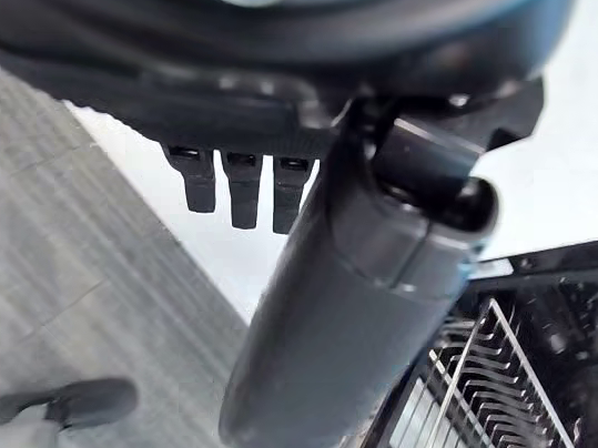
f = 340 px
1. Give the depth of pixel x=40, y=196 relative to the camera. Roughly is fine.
About 0.57 m from the camera.
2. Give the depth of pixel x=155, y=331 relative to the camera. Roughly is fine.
About 0.61 m from the camera.
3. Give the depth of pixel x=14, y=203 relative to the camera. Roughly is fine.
About 0.55 m from the camera.
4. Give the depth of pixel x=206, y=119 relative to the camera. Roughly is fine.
About 0.07 m from the camera.
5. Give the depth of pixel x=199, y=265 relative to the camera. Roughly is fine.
About 0.70 m from the camera.
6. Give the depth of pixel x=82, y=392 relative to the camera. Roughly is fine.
About 0.53 m from the camera.
